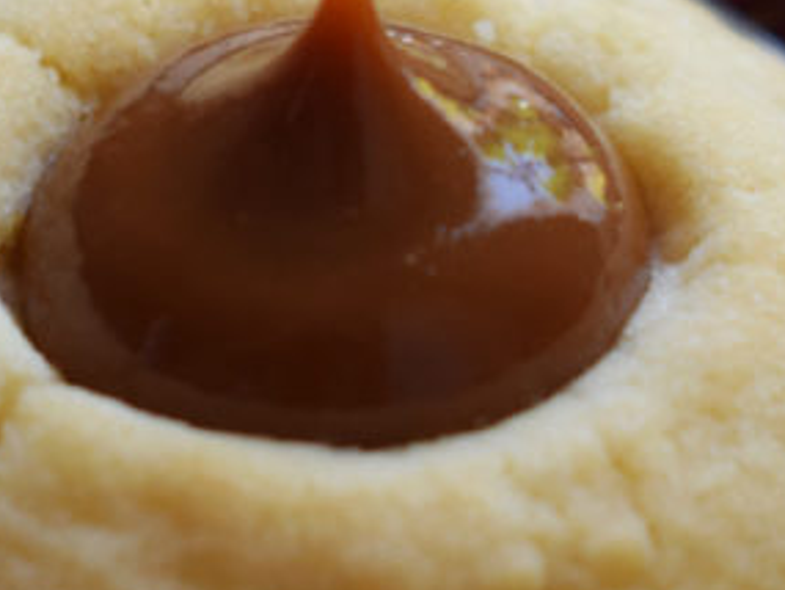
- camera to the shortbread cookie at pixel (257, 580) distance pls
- Somewhere near 16.3 cm.
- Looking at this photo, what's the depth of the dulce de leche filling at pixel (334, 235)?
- Approximately 16.6 cm.
